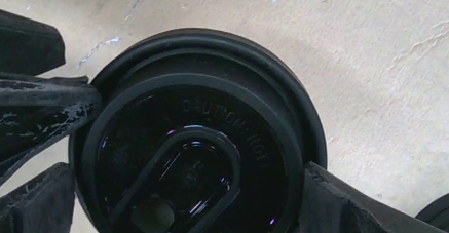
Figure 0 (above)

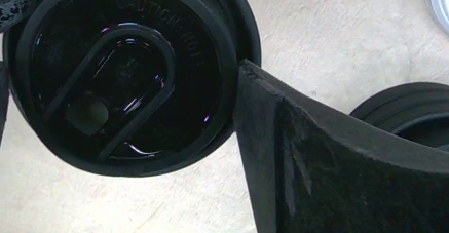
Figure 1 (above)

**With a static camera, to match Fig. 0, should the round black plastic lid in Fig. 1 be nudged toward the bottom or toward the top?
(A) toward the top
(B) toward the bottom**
(B) toward the bottom

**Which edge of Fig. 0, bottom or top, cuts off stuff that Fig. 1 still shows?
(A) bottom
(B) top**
(A) bottom

